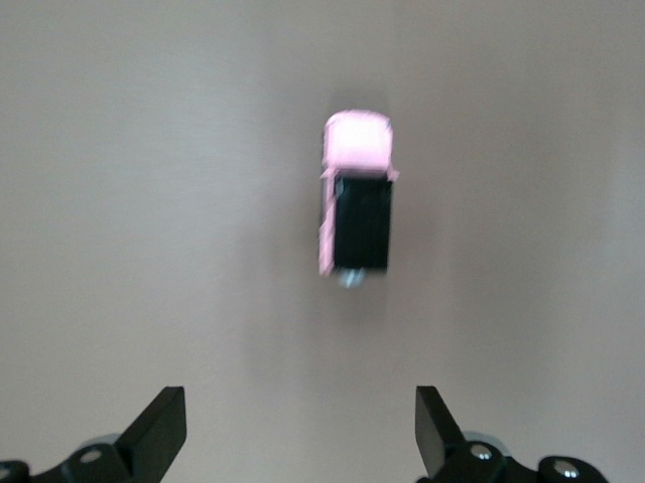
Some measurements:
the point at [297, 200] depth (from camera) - 31.4 centimeters.
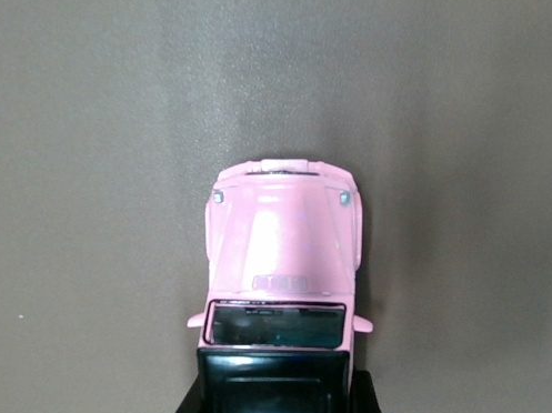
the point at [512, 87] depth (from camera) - 14.2 centimeters.
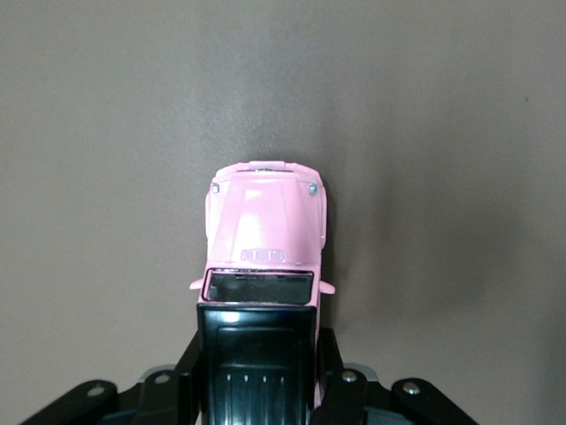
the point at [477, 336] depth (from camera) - 16.8 centimeters.
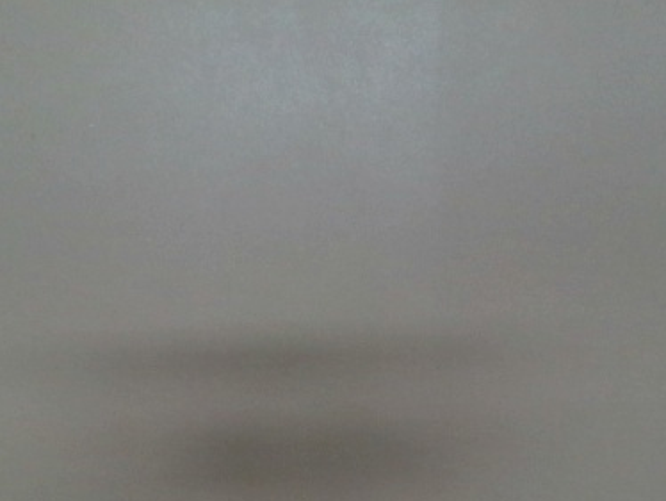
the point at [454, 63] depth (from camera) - 54.7 centimeters.
